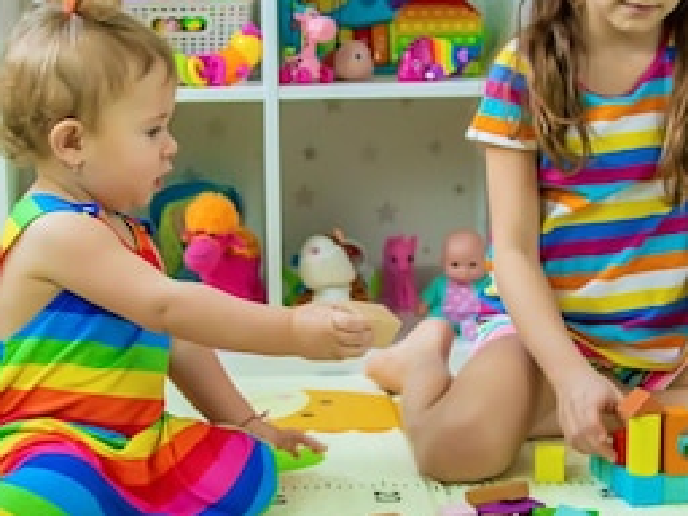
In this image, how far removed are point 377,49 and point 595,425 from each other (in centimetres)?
95

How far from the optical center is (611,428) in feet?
4.75

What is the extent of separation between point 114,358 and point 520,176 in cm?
51

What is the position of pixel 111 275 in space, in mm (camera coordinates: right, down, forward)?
(-199, 15, 1270)

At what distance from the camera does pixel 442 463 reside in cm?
150

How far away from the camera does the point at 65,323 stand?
1.30 m

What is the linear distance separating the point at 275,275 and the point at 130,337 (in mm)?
695

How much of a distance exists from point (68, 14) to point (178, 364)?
0.39 m

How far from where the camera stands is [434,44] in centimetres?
210

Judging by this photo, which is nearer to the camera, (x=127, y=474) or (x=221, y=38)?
(x=127, y=474)

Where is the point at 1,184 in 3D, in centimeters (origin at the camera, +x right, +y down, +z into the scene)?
(-45, -10, 196)

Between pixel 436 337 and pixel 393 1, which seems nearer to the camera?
pixel 436 337

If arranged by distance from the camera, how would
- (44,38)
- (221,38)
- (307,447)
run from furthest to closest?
(221,38), (307,447), (44,38)

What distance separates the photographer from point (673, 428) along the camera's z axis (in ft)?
4.64

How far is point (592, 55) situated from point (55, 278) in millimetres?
652

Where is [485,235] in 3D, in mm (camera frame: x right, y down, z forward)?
(222, -36, 2309)

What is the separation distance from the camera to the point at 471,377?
5.06ft

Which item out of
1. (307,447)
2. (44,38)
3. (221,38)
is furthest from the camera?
(221,38)

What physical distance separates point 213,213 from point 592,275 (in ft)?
2.27

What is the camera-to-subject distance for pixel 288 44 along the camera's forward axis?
7.08 feet

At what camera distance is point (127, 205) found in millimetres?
1358

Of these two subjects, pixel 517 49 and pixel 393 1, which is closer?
pixel 517 49

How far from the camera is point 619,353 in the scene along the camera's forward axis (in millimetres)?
1610
